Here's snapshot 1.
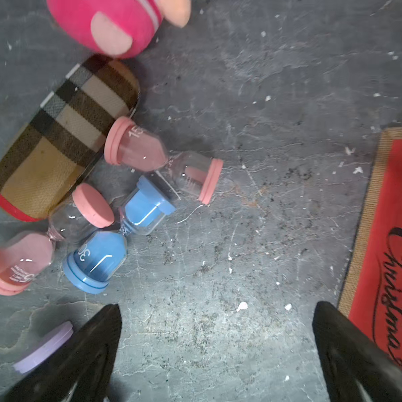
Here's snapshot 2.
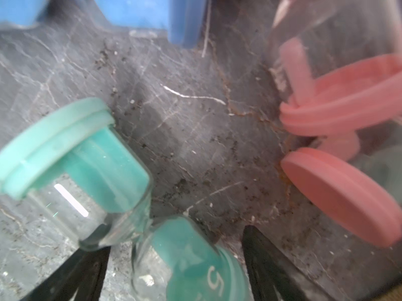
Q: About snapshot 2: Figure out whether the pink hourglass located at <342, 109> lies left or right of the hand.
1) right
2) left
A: 1
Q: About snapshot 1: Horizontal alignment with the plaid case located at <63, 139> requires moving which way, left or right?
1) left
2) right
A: 1
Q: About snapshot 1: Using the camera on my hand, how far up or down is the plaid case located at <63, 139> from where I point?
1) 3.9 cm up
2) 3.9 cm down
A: 1
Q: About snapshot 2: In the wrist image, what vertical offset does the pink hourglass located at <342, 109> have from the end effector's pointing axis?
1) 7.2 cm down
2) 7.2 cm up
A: 2
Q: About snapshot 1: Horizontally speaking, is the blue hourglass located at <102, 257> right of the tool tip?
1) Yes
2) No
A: 2
